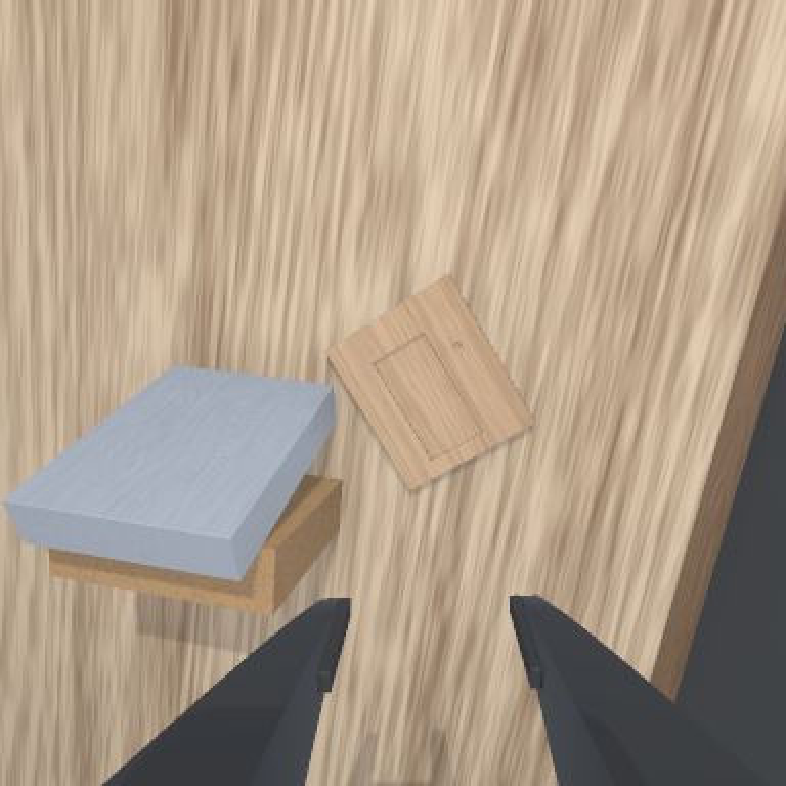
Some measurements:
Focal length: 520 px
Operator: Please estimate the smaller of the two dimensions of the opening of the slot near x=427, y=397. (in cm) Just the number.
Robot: 4.2
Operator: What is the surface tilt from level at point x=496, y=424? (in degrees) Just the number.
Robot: 0
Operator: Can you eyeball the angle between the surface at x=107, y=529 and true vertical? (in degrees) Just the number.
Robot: 70
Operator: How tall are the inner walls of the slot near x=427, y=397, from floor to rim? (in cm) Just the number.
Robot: 0.3
